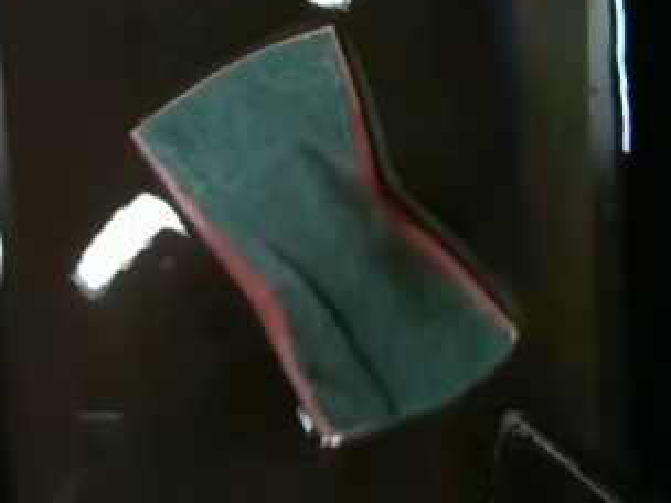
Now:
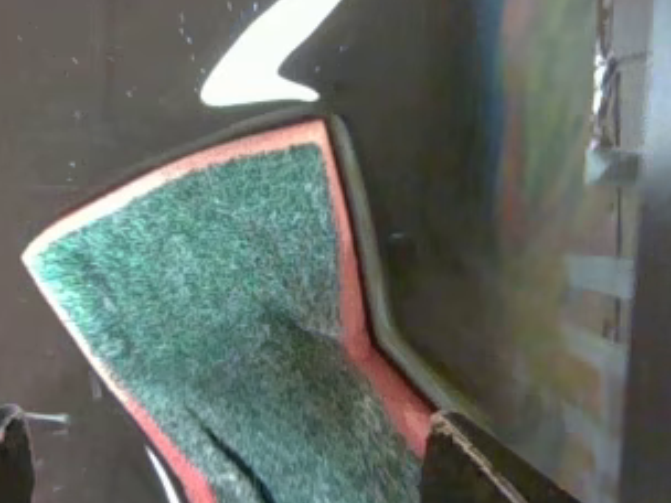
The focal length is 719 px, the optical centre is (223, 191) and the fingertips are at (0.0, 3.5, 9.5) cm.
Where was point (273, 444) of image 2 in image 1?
[315, 242]
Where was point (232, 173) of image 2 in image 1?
[272, 56]
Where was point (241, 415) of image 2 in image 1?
[291, 226]
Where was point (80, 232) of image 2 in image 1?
[172, 107]
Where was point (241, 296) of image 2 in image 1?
[286, 138]
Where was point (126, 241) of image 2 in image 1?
[204, 109]
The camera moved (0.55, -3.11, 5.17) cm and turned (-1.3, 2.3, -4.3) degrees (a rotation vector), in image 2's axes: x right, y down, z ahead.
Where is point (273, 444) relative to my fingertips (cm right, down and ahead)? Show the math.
In image 1: (315, 242)
Lens distortion: small
Without the rotation = (315, 242) rotated by (1.3, -2.3, 4.3) degrees = (282, 231)
Parallax in y = 231 - 444 = -213 px
Pixels from centre = 231 - 191 = 40 px
Depth = (focal length * move down - pixels from centre * move ahead) / parallax = (719 * (-3.11) - 40 * 5.17) / (-213) = (-2236.09 - 206.8) / (-213) = -2442.89 / (-213) = 11.5 cm
Right of the camera = (x - centre x) * depth / focal length = (273 - 223) * 11.5 / 719 = 0.8 cm
Down from the camera = (y - centre y) * depth / focal length = (444 - 191) * 11.5 / 719 = 4.0 cm
Offset = (right, down, depth) - fingertips = (0.8, 4.0, 11.5) - (0.0, 3.5, 9.5) = (0.8, 0.5, 2.0) cm
Between the fingers? no
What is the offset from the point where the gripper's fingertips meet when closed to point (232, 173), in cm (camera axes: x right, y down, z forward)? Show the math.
In image 1: (272, 56)
Lens distortion: small
Without the rotation = (272, 56) rotated by (1.3, -2.3, 4.3) degrees = (254, 42)
Parallax in y = 42 - 173 = -131 px
Pixels from centre = 42 - 191 = -149 px
Depth = (focal length * move down - pixels from centre * move ahead) / parallax = (719 * (-3.11) - (-149) * 5.17) / (-131) = (-2236.09 - (-770.33)) / (-131) = -1465.76 / (-131) = 11.2 cm
Right of the camera = (x - centre x) * depth / focal length = (232 - 223) * 11.2 / 719 = 0.1 cm
Down from the camera = (y - centre y) * depth / focal length = (173 - 191) * 11.2 / 719 = -0.3 cm
Offset = (right, down, depth) - fingertips = (0.1, -0.3, 11.2) - (0.0, 3.5, 9.5) = (0.1, -3.8, 1.7) cm
Between the fingers? no
